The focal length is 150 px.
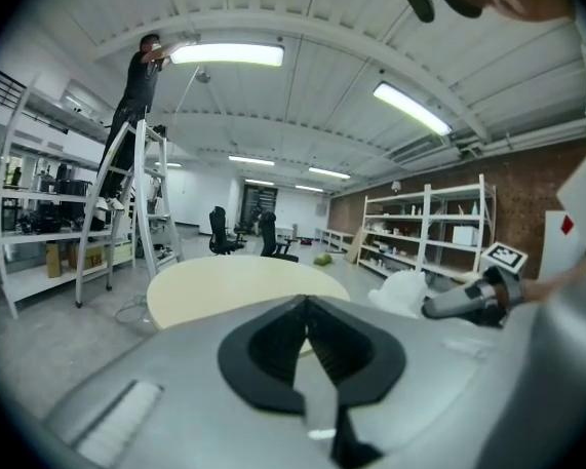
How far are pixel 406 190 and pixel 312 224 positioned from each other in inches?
125.14

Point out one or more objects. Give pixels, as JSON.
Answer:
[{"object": "soap dish", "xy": [404, 291]}, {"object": "ladder", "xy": [127, 186]}]

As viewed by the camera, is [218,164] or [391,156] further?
[218,164]

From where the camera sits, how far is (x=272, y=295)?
66.8 centimetres

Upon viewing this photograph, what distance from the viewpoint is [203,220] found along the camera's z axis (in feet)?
15.58

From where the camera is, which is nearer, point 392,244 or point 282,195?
point 392,244

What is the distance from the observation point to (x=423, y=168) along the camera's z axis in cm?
252.4

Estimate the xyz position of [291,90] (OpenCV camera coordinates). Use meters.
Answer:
(-0.041, -1.927, 1.583)

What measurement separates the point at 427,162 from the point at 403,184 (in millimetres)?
1031

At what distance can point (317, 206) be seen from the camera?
537.6 centimetres

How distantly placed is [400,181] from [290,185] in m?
3.41

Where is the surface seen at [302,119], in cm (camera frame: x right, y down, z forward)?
(13.8, -196.7, 223.5)

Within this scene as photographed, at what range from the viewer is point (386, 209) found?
146.75 inches

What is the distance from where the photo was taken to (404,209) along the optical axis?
2.77 metres

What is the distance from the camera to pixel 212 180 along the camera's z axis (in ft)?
14.86

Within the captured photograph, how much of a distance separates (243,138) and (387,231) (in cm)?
391.9

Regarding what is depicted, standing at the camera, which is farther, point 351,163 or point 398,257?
point 351,163

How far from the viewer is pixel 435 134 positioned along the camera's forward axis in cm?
133.7
